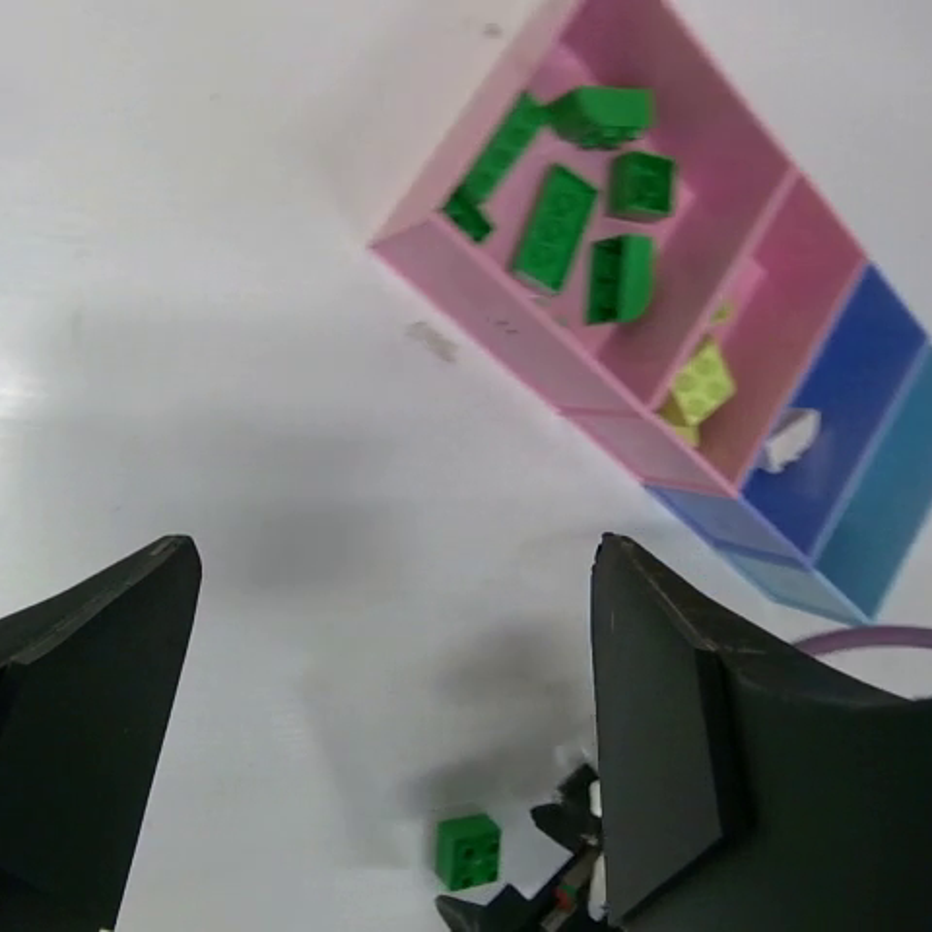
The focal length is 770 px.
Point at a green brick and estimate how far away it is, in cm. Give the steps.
Pixel: (565, 199)
Edge pixels: (533, 284), (576, 175)
Apparent size = √((576 - 533)² + (284 - 175)²) = 117 px
Real size ≈ 6.6 cm
Depth = focal length × real size / apparent size = 770 × 6.6 / 117 = 43.4 cm
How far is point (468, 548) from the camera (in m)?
0.42
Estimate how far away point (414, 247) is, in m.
0.35
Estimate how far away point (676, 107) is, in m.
0.41
